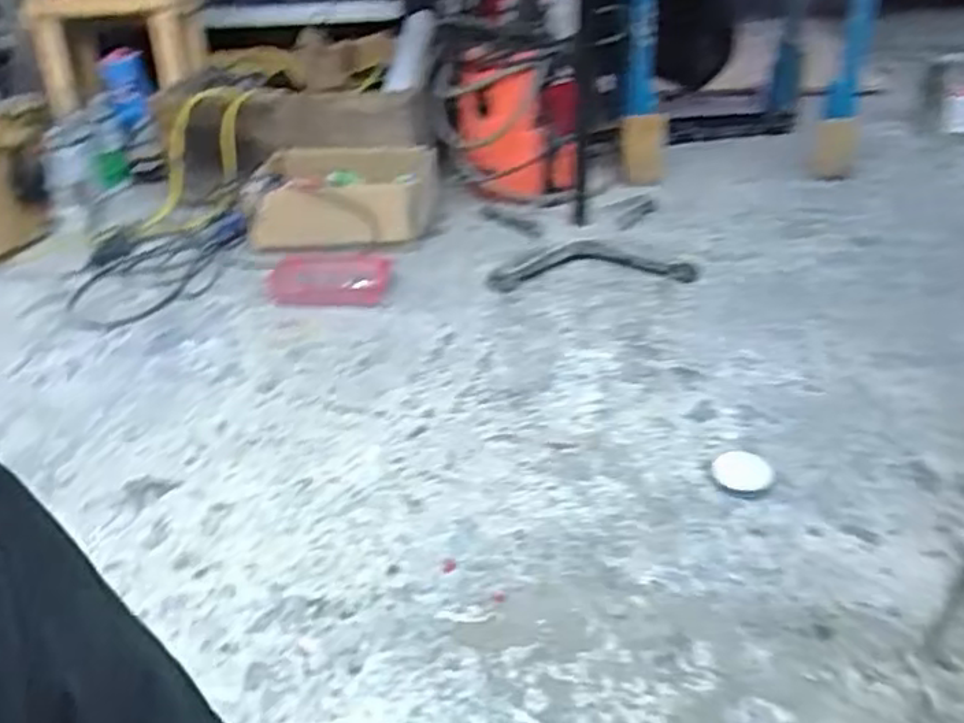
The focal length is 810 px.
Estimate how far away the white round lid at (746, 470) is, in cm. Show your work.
Endpoints: (709, 472), (774, 472)
Actual span ≈ 8.7 cm
Span in the image = 774 − 709 = 65 px
Depth = focal length × actual span ÷ span in the image = 810 × 8.7 ÷ 65 = 108.4 cm
